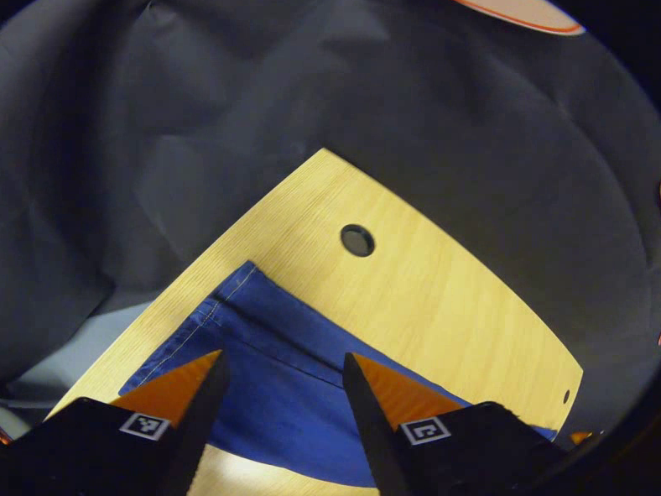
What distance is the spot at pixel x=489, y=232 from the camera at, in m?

0.37 m

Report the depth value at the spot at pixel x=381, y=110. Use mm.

291 mm

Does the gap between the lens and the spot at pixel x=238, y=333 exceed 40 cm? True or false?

False

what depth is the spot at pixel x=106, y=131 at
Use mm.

309 mm

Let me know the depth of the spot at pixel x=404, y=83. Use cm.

24 cm

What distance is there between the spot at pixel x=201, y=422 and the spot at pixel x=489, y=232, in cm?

43 cm

